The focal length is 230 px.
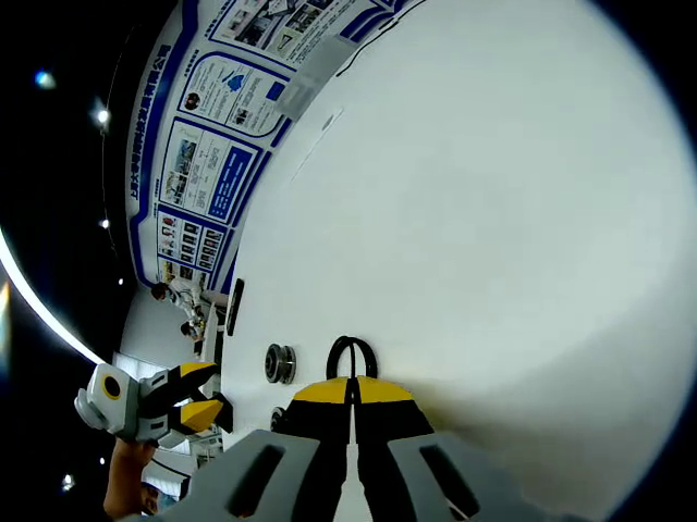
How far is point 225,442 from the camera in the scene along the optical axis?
42.8 cm

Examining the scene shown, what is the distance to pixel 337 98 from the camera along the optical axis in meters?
0.437

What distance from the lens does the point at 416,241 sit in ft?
0.426

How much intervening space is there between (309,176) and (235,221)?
270.0 centimetres

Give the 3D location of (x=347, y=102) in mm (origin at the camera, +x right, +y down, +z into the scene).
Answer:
(-9, -310, 347)

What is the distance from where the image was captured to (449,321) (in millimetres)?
98

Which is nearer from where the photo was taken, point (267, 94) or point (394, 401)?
point (394, 401)

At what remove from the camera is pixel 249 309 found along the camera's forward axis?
431 mm

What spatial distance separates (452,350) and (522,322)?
34 millimetres

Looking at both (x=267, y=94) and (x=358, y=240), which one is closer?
(x=358, y=240)

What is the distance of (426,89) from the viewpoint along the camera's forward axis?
16.2cm

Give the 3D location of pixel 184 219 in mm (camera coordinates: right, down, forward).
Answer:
(-2184, -650, 2360)

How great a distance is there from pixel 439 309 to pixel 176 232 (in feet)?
11.382

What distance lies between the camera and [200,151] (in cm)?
175.9

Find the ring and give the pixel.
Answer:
(351, 353)

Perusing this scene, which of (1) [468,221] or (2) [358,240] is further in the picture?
(2) [358,240]

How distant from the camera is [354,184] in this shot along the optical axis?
0.215 m

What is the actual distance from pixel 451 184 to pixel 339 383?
12.1 centimetres
